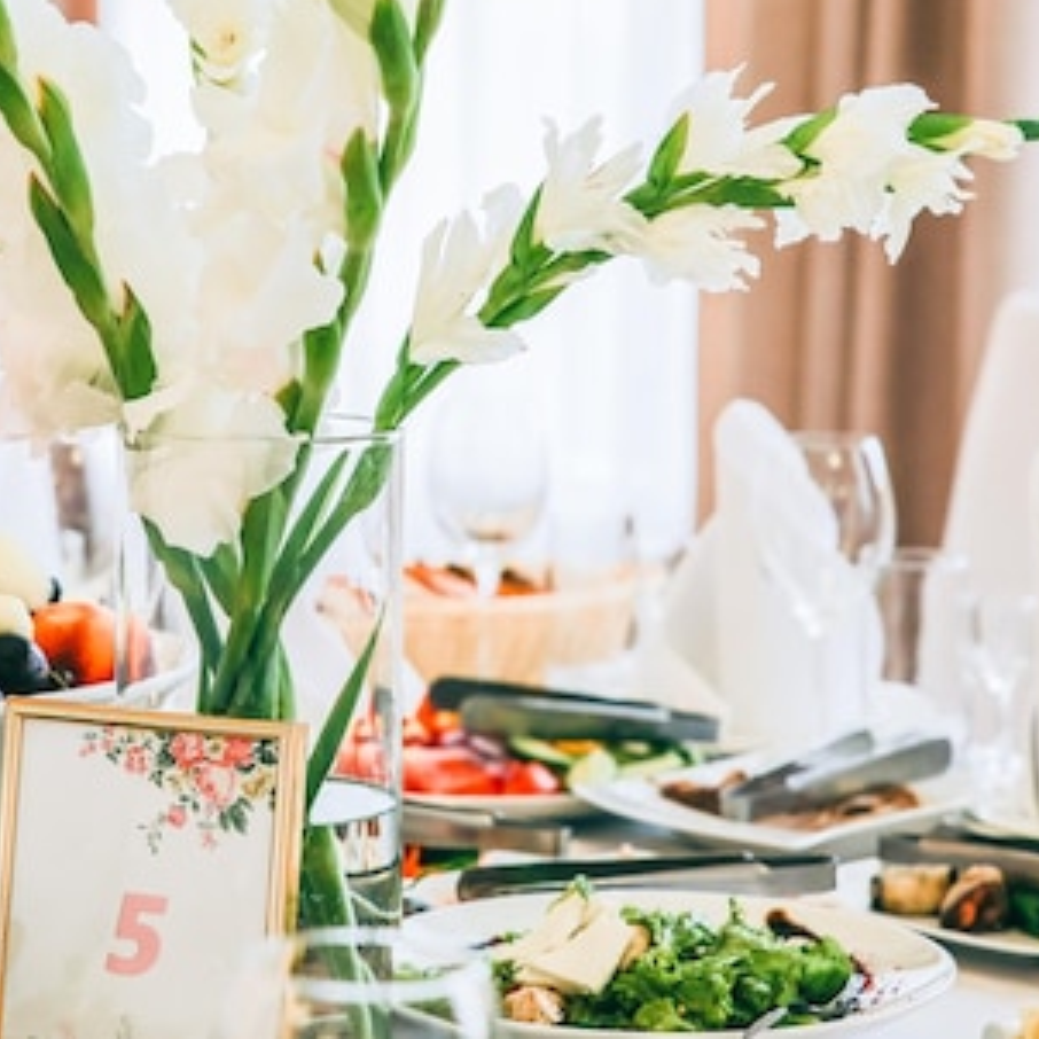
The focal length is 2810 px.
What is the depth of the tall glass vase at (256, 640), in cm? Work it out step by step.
Endpoints: (331, 422), (331, 925)
True span: about 18.9 cm
Span in the image = 925 - 422 = 503 px
Depth = focal length * true span / span in the image = 2810 * 18.9 / 503 = 105.6 cm
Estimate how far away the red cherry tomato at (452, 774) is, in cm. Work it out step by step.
Endpoints: (402, 764), (502, 767)
True span: about 5.7 cm
Span in the image = sqrt((502 - 402)^2 + (767 - 764)^2) = 100 px
Depth = focal length * true span / span in the image = 2810 * 5.7 / 100 = 160.2 cm
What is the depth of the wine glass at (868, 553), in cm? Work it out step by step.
Endpoints: (791, 435), (879, 679)
True span: about 16.4 cm
Span in the image = sqrt((879 - 791)^2 + (679 - 435)^2) = 259 px
Depth = focal length * true span / span in the image = 2810 * 16.4 / 259 = 177.9 cm
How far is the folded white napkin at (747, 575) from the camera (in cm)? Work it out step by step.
Endpoints: (754, 400), (754, 751)
True span: about 22.1 cm
Span in the image = 751 - 400 = 351 px
Depth = focal length * true span / span in the image = 2810 * 22.1 / 351 = 176.9 cm
